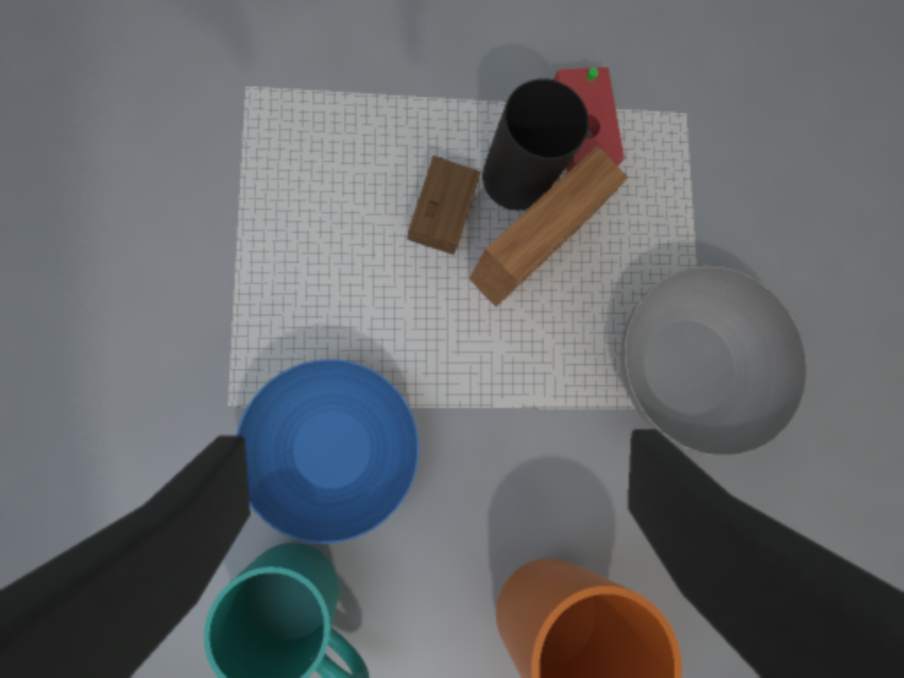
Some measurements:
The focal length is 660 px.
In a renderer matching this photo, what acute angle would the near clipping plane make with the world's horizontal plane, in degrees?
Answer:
12
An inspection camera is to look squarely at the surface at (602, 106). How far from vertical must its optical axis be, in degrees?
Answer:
0
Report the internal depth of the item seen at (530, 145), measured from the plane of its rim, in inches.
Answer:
3.6
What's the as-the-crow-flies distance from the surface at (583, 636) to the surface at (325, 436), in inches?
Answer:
9.2
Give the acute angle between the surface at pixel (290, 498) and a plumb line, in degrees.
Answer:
44
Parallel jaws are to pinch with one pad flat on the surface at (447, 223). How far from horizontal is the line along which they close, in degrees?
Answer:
90
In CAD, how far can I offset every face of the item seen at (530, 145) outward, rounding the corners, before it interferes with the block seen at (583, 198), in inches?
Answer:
0.2
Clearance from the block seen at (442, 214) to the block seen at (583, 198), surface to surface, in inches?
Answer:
0.8
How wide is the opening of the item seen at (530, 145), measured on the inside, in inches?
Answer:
2.2
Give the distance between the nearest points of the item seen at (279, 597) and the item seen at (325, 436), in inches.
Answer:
0.3
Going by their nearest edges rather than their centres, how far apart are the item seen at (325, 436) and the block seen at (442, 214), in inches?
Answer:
4.4
